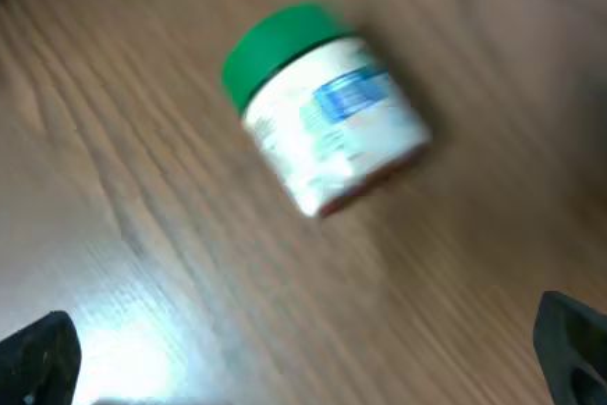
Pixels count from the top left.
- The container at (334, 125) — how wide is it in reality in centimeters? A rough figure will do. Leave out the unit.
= 7
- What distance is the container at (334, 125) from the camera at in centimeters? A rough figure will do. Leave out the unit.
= 19
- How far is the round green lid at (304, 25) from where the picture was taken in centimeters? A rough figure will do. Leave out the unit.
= 20
